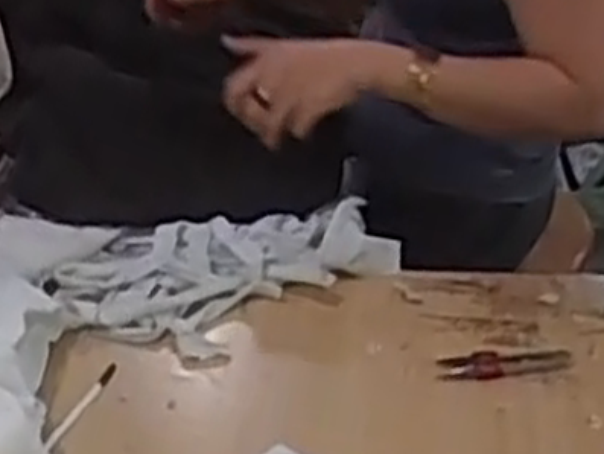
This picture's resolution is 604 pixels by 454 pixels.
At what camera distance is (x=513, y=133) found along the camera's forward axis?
3.688 feet

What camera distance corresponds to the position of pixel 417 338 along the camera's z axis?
0.944 m

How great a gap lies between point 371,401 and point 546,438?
12.7 centimetres

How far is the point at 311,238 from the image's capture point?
1.007 m

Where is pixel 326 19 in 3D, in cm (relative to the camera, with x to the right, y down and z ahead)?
(2.7, -23.1, 137.9)

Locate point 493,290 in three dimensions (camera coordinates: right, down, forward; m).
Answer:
(0.155, 0.051, 0.985)

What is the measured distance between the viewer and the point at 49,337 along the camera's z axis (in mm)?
945

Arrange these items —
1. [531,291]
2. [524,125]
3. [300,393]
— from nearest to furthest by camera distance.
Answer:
[300,393]
[531,291]
[524,125]

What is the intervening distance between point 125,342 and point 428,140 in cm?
36.5

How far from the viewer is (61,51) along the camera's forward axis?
104.3cm

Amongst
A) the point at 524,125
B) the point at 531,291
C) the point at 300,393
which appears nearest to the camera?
the point at 300,393

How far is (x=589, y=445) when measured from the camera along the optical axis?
33.26 inches

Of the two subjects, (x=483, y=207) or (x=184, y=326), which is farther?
(x=483, y=207)

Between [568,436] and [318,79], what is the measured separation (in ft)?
1.143

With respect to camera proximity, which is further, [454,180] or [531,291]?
[454,180]

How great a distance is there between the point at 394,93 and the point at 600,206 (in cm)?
96.4

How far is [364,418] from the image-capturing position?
2.839ft

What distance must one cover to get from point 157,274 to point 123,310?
4.1 cm

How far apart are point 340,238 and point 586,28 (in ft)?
0.885

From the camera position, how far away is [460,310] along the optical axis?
38.29 inches

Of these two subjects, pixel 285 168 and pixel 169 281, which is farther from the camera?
pixel 285 168

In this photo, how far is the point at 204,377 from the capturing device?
911 mm

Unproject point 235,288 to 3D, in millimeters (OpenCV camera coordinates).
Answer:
(-54, 50, 987)
